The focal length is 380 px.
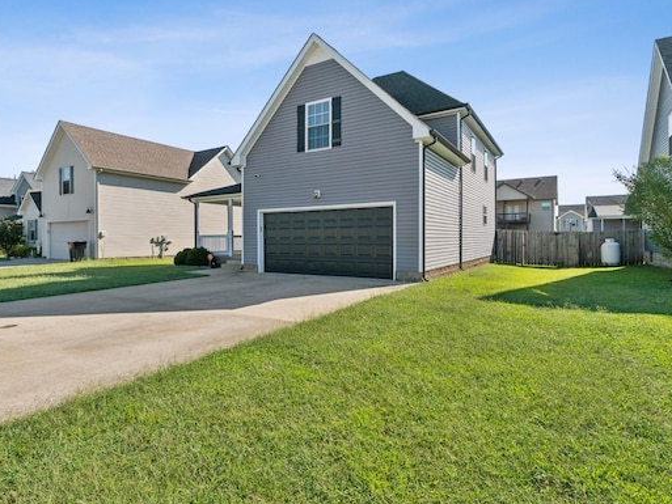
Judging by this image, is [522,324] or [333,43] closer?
[522,324]

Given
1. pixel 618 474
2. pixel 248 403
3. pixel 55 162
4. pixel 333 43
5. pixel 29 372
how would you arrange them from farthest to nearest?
pixel 55 162 → pixel 333 43 → pixel 29 372 → pixel 248 403 → pixel 618 474

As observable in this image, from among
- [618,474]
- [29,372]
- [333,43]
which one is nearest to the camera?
[618,474]

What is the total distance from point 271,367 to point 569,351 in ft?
10.8

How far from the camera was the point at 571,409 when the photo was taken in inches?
121

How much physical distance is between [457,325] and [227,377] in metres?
3.41

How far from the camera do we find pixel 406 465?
90.5 inches

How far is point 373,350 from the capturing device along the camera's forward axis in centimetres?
448

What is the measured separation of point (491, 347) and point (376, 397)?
6.56 feet

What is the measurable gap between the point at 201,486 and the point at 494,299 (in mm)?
7009

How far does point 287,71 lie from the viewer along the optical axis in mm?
12058

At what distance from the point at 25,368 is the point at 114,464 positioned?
250 cm

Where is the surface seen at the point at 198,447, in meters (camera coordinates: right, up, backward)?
(-0.89, -1.25, -2.43)

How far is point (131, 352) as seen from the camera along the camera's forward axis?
4.39 m

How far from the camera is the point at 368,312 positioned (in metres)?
6.57

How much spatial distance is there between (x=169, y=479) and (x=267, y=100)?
12165mm

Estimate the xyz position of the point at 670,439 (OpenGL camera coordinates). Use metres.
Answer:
(2.14, -1.20, -2.69)

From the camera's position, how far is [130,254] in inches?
808

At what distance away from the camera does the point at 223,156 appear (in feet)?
85.7

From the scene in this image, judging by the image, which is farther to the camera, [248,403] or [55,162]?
[55,162]

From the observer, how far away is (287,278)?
37.9 ft

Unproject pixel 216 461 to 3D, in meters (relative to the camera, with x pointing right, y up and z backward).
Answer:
(-0.72, -1.26, -2.29)

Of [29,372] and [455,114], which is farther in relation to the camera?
[455,114]
